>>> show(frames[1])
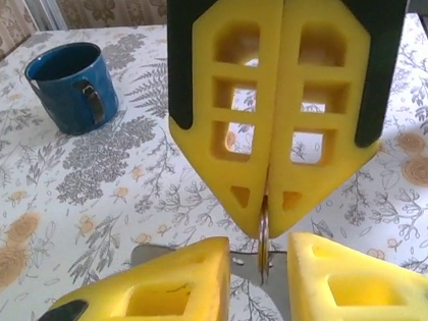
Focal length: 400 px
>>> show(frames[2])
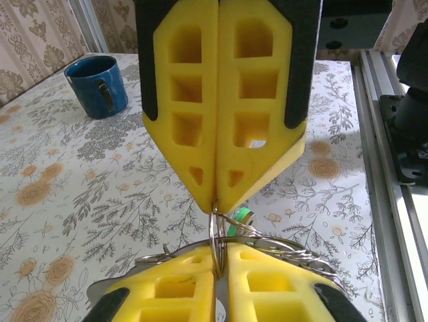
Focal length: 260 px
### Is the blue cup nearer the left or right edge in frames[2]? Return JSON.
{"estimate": "left"}

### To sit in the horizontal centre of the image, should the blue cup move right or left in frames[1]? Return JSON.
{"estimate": "right"}

